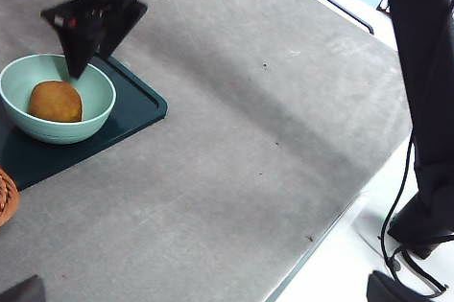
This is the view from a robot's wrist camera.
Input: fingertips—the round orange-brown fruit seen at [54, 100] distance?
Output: 16.0 inches.
